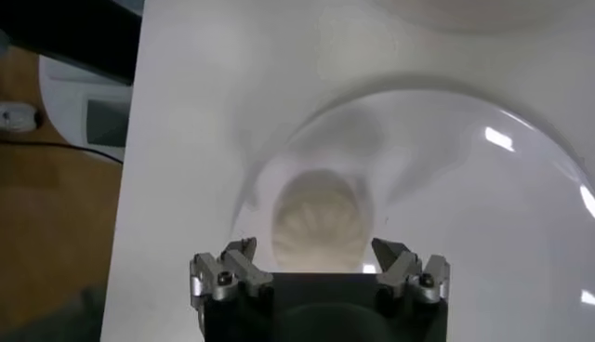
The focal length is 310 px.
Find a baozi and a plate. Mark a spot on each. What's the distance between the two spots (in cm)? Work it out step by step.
Baozi: pixel (318, 224), depth ≈ 25.1 cm
Plate: pixel (483, 214), depth ≈ 26.6 cm
Offset across the image ≈ 14.5 cm
Depth offset = 26.6 - 25.1 = 1.5 cm
Straight-line distance = sqrt(offset across the image^2 + depth offset^2) = sqrt(14.5^2 + 1.5^2) = 14.6 cm
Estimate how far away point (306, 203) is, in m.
0.255
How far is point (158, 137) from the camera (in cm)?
29.2
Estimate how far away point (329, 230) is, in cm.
25.2
